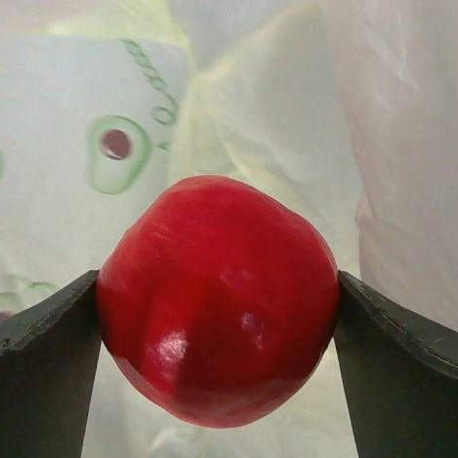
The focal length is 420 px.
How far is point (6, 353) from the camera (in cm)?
7.9
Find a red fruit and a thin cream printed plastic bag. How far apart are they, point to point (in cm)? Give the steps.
Red fruit: at (216, 288), depth ~ 10.3 cm
Thin cream printed plastic bag: at (34, 110), depth ~ 36.4 cm
Difference across the image ~ 20.3 cm
Depth difference = 36.4 - 10.3 = 26.1 cm
Straight-line distance = sqrt(difference across the image**2 + depth difference**2) = sqrt(20.3**2 + 26.1**2) = 33.1 cm
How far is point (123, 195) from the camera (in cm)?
35.0
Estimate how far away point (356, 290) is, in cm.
12.4
